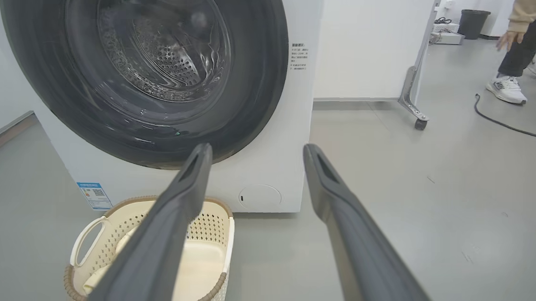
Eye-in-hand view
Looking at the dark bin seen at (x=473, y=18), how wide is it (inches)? About 9.1 inches.
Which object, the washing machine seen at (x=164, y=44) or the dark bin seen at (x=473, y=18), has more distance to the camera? The dark bin.
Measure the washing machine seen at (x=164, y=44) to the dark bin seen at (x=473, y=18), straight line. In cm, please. About 335.2 centimeters.
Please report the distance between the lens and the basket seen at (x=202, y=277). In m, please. About 0.536 meters.
